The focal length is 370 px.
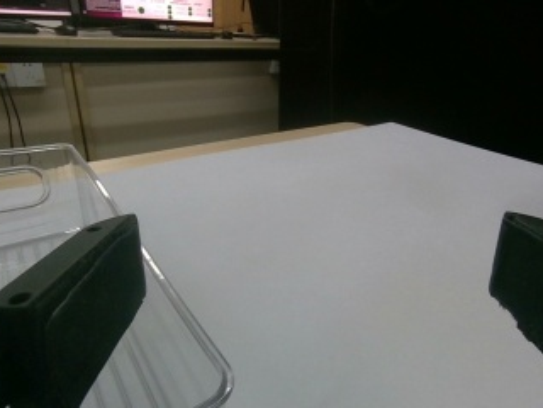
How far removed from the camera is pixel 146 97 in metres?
1.518

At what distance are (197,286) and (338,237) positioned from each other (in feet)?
0.431

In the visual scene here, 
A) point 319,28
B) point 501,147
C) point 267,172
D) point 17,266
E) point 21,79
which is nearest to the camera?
point 17,266

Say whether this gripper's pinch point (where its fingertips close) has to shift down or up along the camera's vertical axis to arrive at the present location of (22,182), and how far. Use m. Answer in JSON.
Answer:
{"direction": "up", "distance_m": 0.030}

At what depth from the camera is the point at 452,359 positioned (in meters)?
0.209

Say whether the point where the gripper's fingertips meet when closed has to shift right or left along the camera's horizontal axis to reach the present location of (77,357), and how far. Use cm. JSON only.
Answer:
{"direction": "left", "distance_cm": 4.5}

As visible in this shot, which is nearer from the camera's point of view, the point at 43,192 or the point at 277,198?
the point at 43,192

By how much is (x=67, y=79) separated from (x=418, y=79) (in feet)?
3.922

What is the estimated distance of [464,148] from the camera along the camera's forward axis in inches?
22.67

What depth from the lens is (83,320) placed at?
0.210 feet

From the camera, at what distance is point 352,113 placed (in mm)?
1430

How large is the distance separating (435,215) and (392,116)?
959 mm

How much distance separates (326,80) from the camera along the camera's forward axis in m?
1.486

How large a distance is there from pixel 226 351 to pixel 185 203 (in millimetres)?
189

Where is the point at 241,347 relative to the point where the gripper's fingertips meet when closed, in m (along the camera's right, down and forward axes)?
(-0.029, 0.075, 0.098)

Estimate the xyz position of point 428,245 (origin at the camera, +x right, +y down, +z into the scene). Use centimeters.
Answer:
(13.8, 3.6, 31.8)

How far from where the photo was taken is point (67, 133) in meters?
1.382

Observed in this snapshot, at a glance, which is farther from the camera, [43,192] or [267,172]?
[267,172]

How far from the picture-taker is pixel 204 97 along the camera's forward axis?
1667 millimetres

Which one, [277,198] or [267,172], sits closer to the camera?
[277,198]

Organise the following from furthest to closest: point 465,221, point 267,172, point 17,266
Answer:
point 267,172 > point 465,221 > point 17,266

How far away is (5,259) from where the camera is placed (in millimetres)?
271

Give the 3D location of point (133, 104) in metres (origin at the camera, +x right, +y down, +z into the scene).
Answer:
(-0.556, -0.400, 1.495)

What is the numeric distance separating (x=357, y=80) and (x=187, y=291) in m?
1.284

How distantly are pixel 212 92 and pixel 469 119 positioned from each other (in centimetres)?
109.4

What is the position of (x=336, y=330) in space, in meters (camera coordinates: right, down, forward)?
(0.040, 0.078, 0.226)

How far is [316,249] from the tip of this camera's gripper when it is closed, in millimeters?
195
